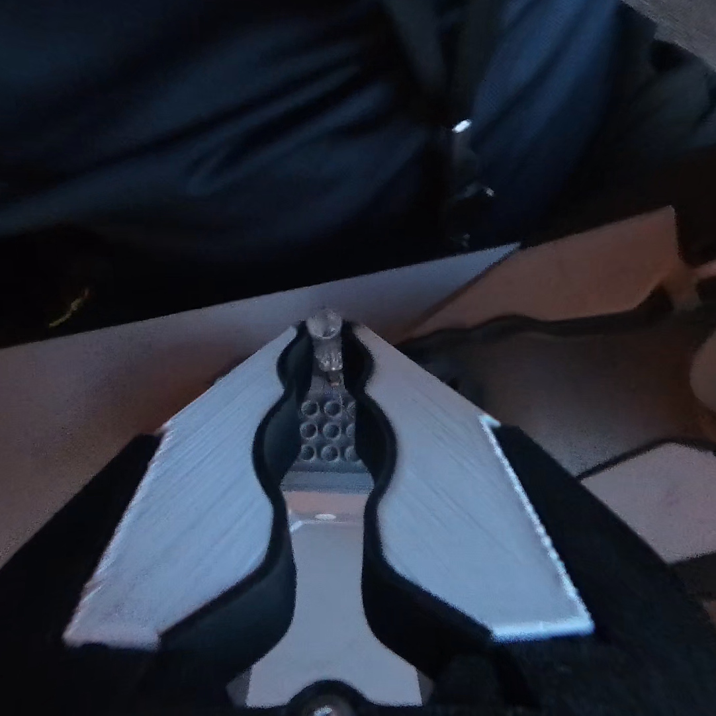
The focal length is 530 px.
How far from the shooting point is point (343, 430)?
176mm

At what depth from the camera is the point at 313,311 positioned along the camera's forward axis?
8.99 inches

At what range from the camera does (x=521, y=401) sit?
215 millimetres

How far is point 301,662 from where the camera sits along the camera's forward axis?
0.665 ft

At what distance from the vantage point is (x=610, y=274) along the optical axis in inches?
5.75

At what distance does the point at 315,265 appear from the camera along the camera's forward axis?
27.9 centimetres

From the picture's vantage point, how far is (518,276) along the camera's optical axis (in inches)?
6.41

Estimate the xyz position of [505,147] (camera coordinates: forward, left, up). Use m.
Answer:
(0.254, -0.067, 0.096)

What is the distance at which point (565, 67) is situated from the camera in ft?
0.823

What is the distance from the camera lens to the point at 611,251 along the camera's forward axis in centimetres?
14.7
